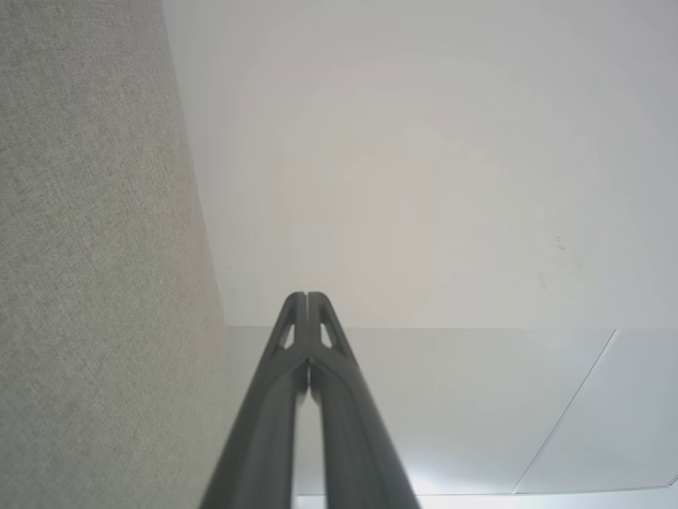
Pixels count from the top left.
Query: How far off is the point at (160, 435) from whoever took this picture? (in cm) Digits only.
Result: 26.4
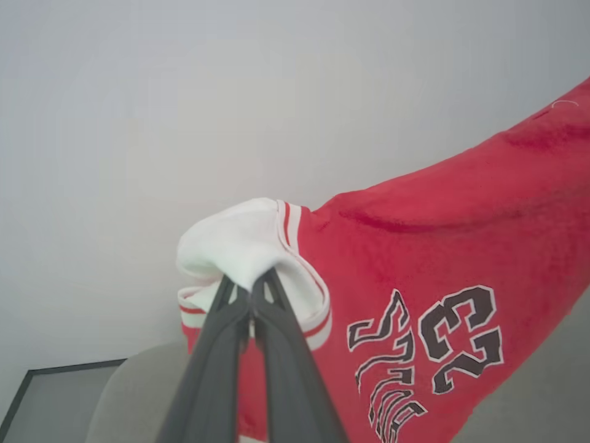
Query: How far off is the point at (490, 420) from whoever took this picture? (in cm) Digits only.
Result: 37.2
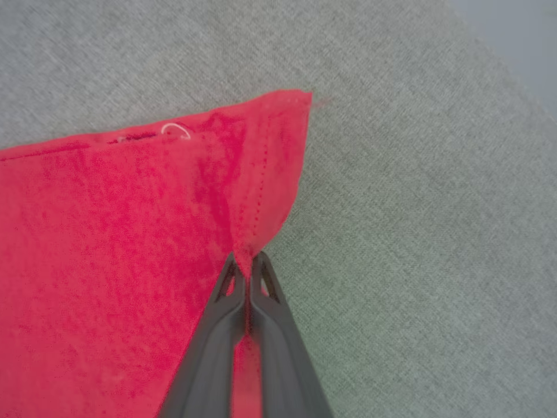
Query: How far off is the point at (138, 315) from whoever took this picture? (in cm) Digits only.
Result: 11.2
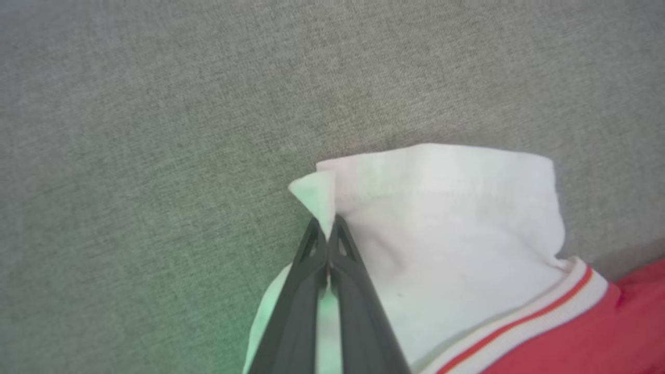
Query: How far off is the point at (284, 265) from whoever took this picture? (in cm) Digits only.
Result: 10.6
